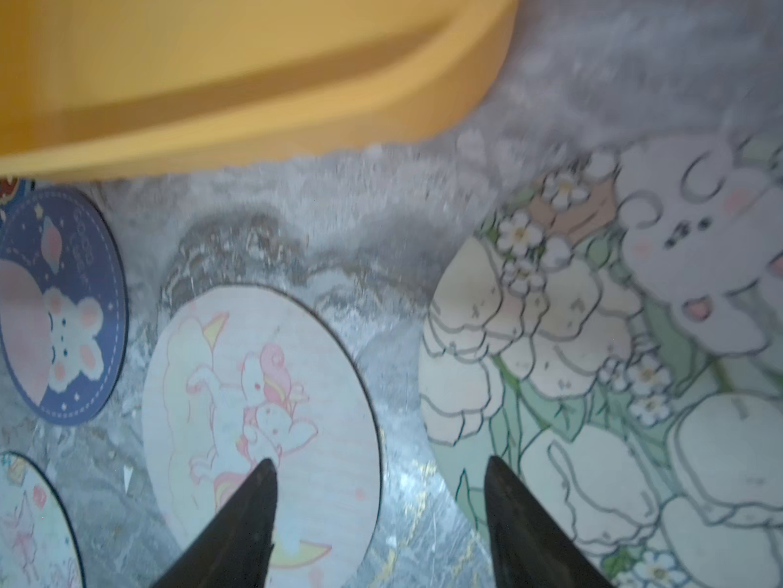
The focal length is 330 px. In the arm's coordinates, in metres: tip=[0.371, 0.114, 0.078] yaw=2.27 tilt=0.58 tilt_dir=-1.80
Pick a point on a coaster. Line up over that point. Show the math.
Coaster: at (253, 390)
Where the gripper would land: (439, 402)
Offset right in the image ≈ -0.114 m
Offset up in the image ≈ -0.008 m (measured parallel to the ground, though from here the point appears above the landing spot)
Image right, in the arm's axes = (cos(yaw), sin(yaw)) = (cos(2.27), sin(2.27)) = (-0.644, 0.765)
Image up, in the arm's axes = (-sin(yaw), cos(yaw)) = (-0.765, -0.644)
Move = offset right · image right + offset up · image up = -0.114 · (-0.644, 0.765) + (-0.008) · (-0.765, -0.644) = (0.080, -0.082) m
New position = tip + move = (0.371, 0.114) + (0.080, -0.082) = (0.451, 0.032) m
Length of the move = √(0.080² + (-0.082)²) = 0.115 m
Lined up before moving (within 0.02 m)? 0.115 ≥ 0.02, so no
